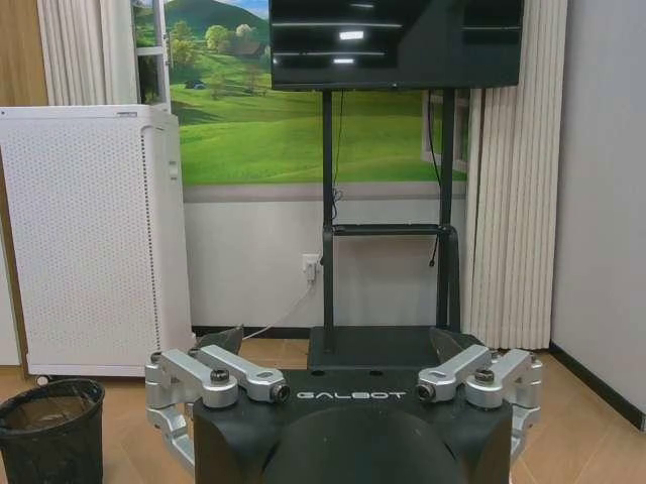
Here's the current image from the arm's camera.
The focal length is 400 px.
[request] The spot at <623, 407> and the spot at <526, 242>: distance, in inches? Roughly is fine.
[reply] About 27 in, straight-line.
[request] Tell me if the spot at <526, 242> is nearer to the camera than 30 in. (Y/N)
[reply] N
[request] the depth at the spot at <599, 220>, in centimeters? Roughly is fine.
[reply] Around 145 cm.
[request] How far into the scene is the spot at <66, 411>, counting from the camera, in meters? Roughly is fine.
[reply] It's roughly 1.07 m from the lens.
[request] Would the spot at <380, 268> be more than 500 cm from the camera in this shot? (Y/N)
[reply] N
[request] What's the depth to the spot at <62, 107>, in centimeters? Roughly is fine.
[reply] 136 cm, roughly.
